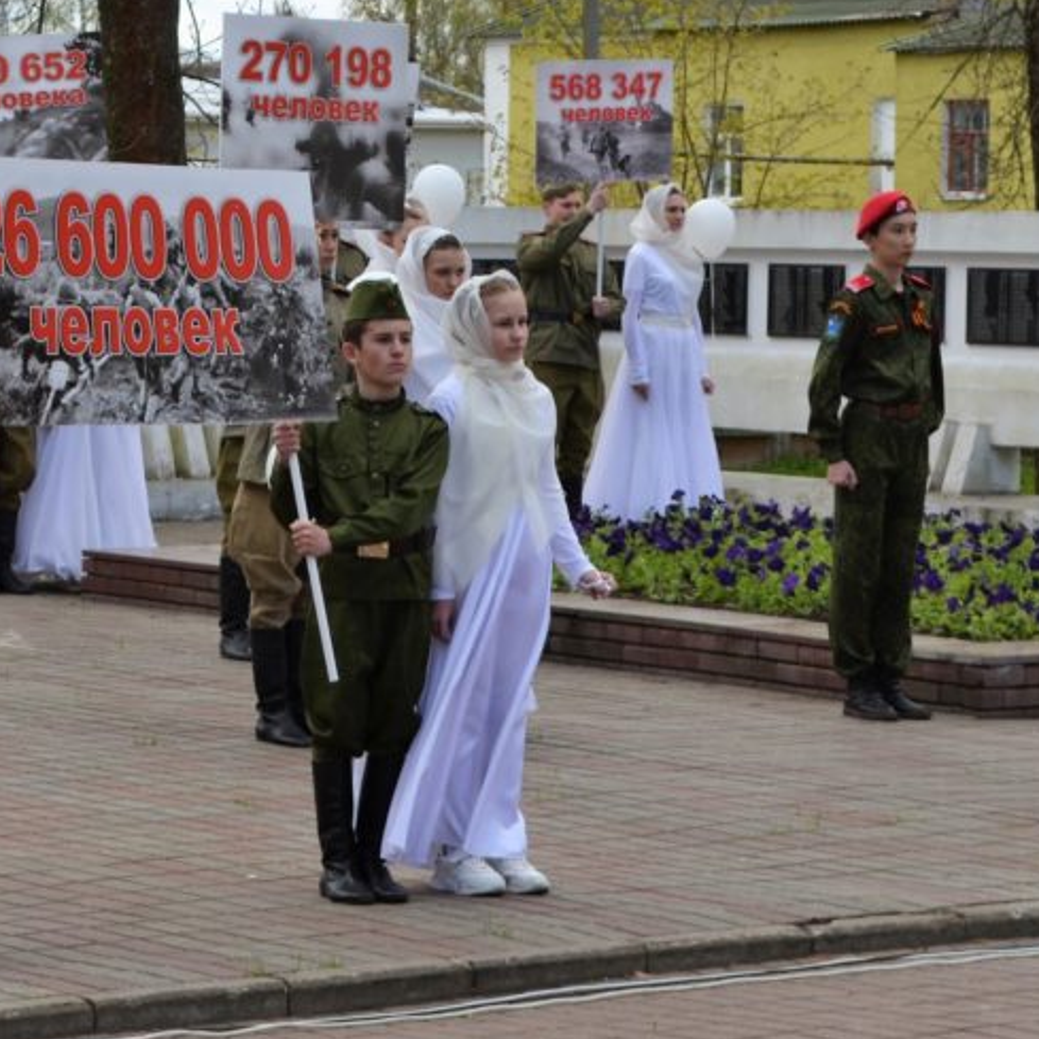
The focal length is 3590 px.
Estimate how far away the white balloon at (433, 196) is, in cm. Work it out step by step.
Opposite edges: (441, 163), (441, 228)
Real size ≈ 29.6 cm
Apparent size = 228 − 163 = 65 px
Depth = focal length × real size / apparent size = 3590 × 29.6 / 65 = 1634.8 cm
